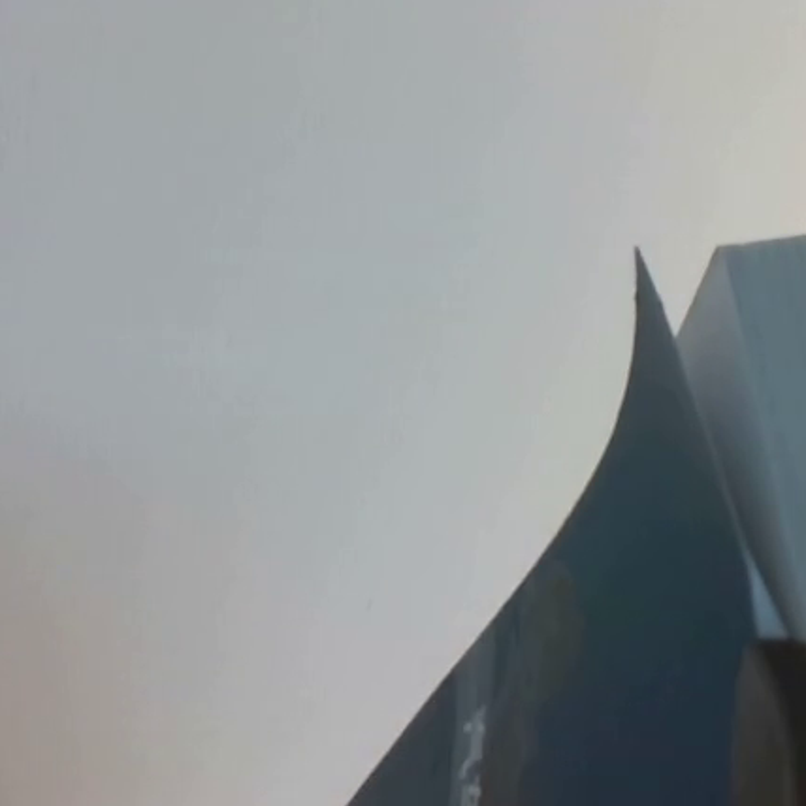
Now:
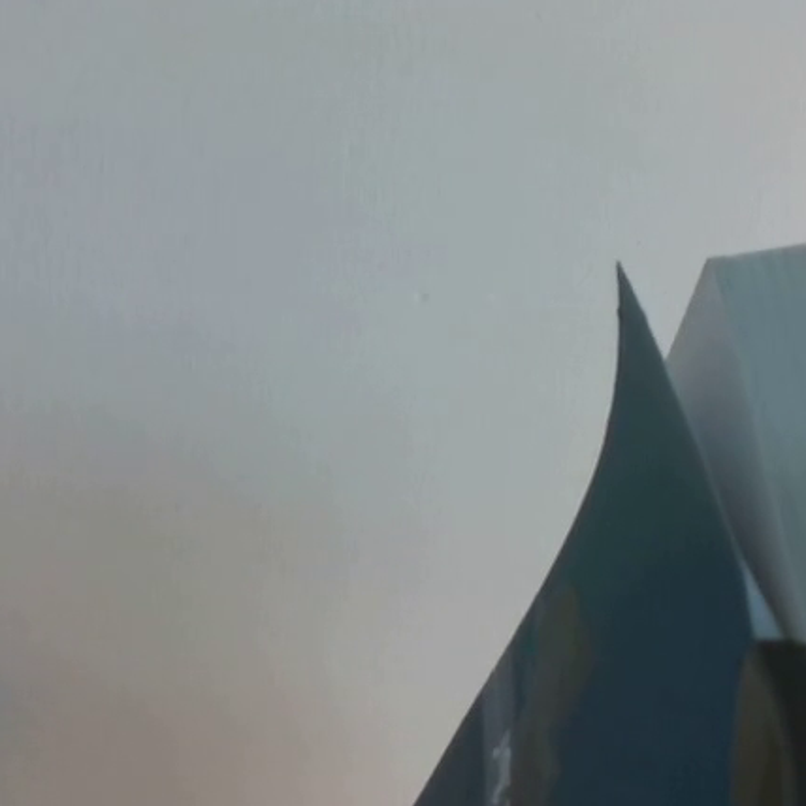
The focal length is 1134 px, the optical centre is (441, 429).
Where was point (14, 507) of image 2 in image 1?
out of view
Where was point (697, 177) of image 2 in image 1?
out of view
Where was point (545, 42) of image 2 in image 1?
out of view
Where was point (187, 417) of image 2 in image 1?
out of view
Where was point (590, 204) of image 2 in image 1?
out of view
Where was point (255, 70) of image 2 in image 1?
out of view
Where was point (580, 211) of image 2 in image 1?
out of view
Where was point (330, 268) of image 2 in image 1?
out of view
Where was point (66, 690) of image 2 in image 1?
out of view
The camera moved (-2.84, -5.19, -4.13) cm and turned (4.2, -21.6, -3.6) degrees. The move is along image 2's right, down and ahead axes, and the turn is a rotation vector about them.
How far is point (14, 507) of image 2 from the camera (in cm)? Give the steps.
Match in image 1: out of view, so can't triangulate
Depth by eye ≈ 39.6 cm
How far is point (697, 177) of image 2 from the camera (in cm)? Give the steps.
Match in image 1: out of view, so can't triangulate
Depth by eye ≈ 41.0 cm
